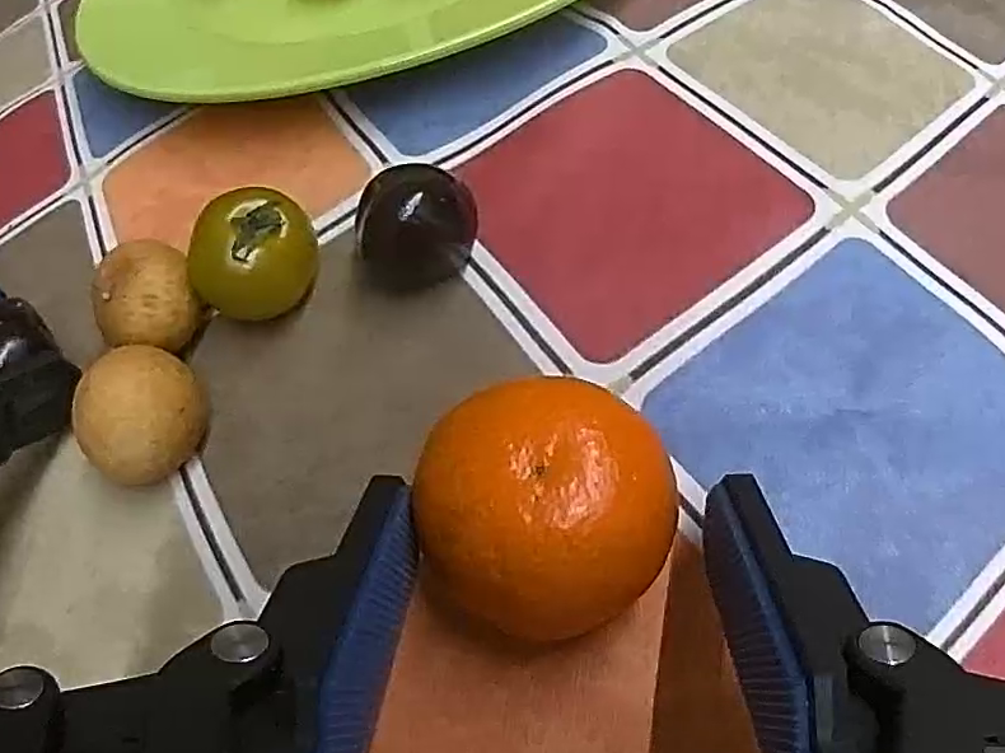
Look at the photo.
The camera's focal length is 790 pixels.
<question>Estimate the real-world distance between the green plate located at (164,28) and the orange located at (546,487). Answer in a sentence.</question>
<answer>Taking depth into account, the green plate located at (164,28) and the orange located at (546,487) are 21.3cm apart.</answer>
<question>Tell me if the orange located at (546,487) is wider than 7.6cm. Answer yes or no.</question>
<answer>no</answer>
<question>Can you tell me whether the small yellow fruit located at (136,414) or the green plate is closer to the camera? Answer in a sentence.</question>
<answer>From the camera's viewpoint, the closer of the small yellow fruit located at (136,414) and the green plate is the small yellow fruit.</answer>
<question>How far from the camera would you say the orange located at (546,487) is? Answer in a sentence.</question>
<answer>The distance between the lens and the orange located at (546,487) is 10.3cm.</answer>
